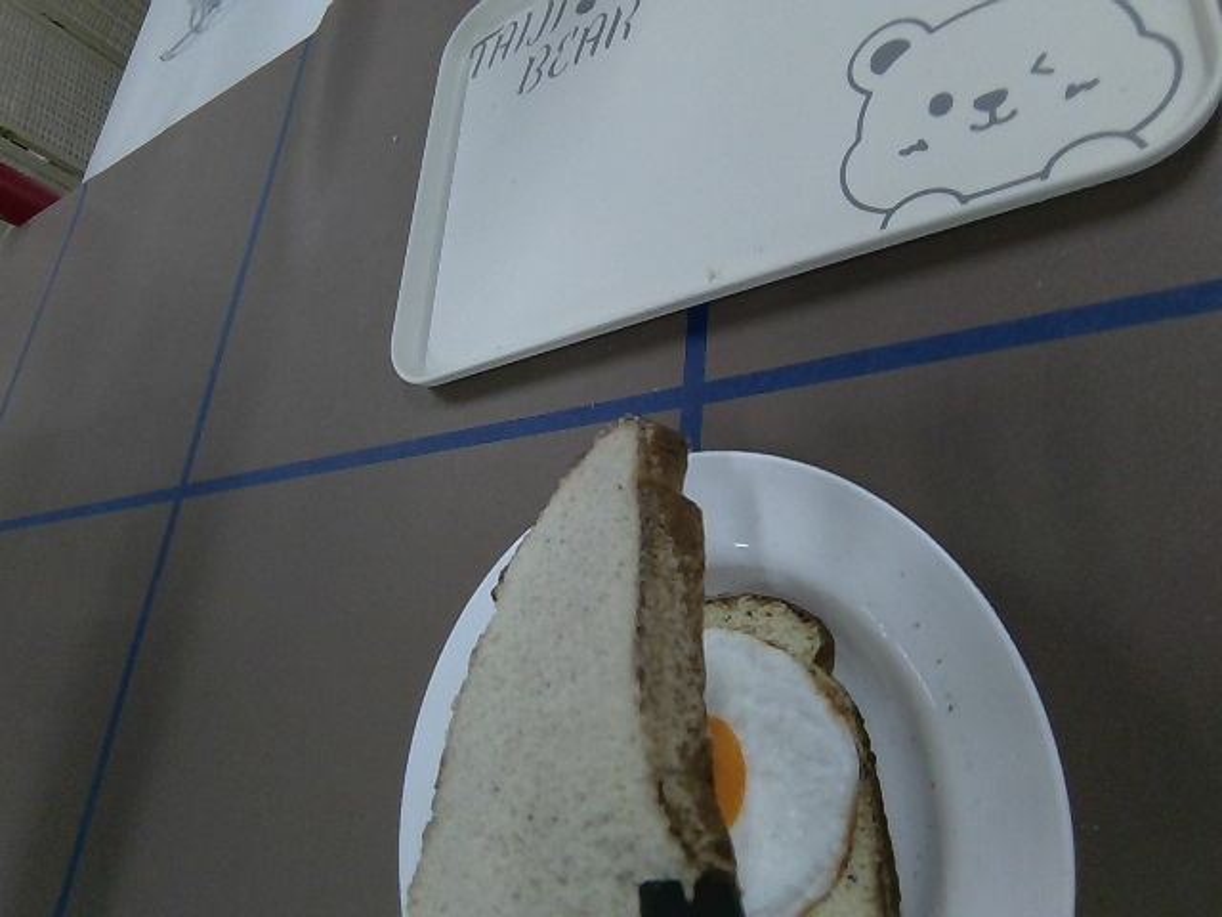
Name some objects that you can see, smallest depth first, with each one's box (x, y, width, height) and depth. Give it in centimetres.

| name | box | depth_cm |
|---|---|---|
| white round plate | [399, 453, 676, 464] | 22.4 |
| fried egg | [705, 629, 154, 288] | 24.6 |
| white bear tray | [391, 0, 831, 384] | 44.6 |

